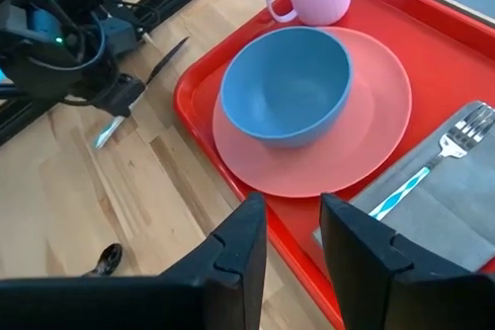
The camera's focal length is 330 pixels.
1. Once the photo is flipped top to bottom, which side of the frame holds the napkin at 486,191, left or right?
Right.
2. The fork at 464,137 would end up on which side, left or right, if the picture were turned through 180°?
Left.
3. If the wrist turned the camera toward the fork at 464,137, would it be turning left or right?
Right.
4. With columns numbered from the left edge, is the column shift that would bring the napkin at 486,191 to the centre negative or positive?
Negative.
